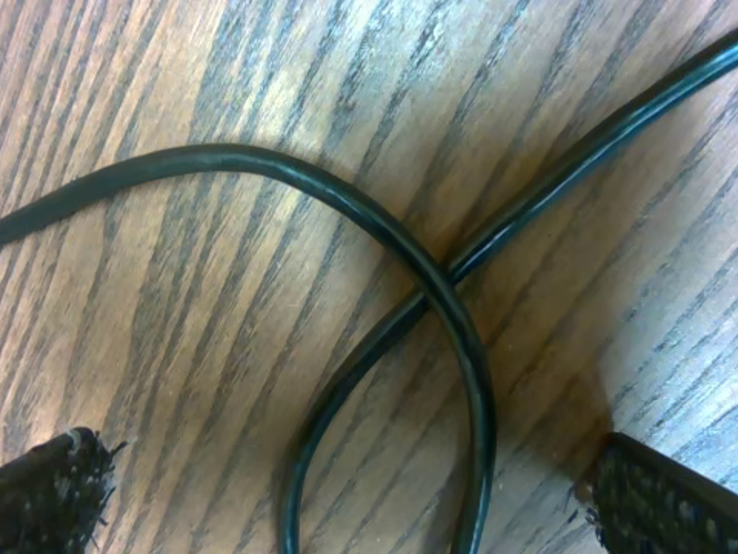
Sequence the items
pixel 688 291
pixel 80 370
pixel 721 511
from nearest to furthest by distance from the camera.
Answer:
pixel 721 511
pixel 688 291
pixel 80 370

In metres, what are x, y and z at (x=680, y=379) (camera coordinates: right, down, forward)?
(0.057, 0.019, 0.092)

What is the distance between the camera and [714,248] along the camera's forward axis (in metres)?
0.085

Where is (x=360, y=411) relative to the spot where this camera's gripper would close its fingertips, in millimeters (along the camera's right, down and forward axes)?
(1, -6, 10)

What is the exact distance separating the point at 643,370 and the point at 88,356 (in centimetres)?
11.8

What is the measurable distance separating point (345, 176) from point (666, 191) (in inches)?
2.17

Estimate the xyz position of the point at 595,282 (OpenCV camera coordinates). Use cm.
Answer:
(4.0, 0.1, 9.0)

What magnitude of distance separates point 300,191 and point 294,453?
0.188ft

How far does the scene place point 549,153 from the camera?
86mm

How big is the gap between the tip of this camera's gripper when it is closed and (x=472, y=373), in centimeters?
2.8

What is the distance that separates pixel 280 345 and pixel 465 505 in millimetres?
51

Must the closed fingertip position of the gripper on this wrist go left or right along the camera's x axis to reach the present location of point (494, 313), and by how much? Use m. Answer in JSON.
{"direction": "right", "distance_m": 0.026}

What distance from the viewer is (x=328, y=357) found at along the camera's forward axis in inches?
4.06

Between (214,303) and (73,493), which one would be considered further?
(214,303)

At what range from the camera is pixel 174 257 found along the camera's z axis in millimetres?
104

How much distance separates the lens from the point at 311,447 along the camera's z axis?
108 mm

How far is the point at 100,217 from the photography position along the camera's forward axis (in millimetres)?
104

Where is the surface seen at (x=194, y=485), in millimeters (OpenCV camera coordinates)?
(-42, 50, 118)

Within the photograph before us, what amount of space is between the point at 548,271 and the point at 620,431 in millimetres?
35

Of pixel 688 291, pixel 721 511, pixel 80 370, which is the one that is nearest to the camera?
pixel 721 511

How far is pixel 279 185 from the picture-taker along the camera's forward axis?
3.76 inches

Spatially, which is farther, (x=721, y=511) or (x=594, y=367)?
(x=594, y=367)

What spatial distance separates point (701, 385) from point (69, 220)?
5.12 inches

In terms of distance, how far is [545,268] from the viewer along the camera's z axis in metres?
0.091

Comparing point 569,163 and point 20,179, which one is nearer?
point 569,163

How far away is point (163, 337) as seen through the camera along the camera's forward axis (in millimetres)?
109

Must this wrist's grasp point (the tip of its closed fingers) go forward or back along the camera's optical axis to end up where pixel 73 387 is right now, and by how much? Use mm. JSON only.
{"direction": "forward", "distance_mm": 23}
